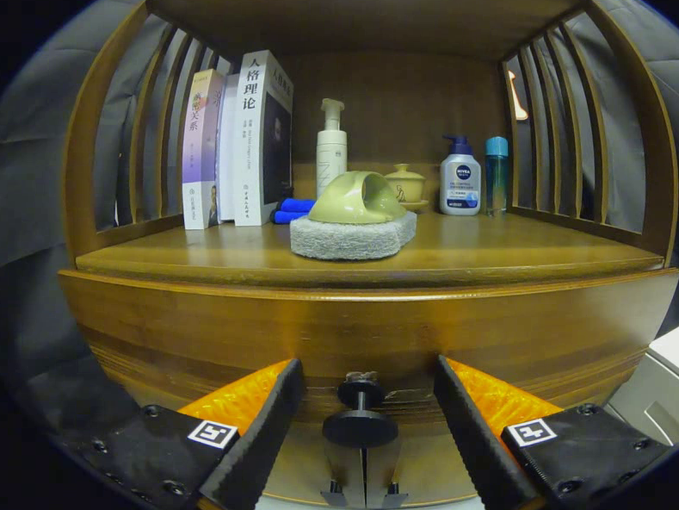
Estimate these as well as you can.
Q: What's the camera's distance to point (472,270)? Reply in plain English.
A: Point (472,270) has a depth from the camera of 0.14 m.
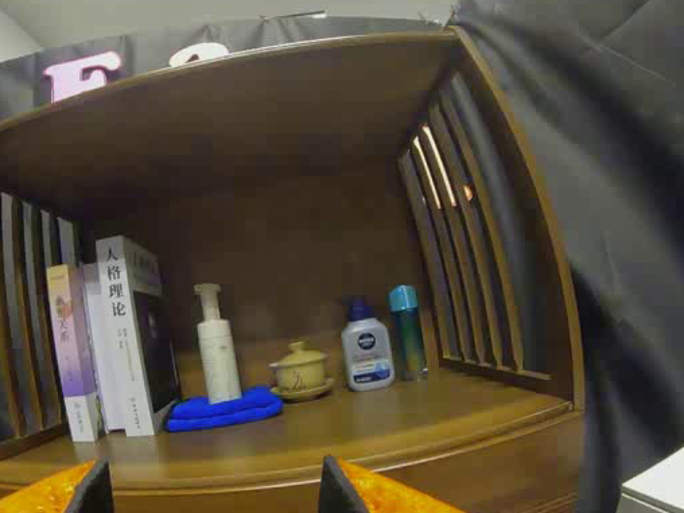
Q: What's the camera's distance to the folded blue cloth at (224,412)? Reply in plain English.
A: The folded blue cloth at (224,412) has a depth from the camera of 0.44 m.
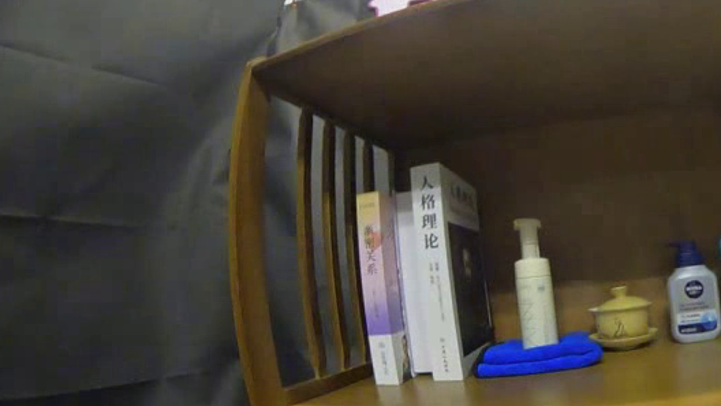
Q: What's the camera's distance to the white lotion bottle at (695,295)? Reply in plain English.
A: The white lotion bottle at (695,295) has a depth from the camera of 0.40 m.
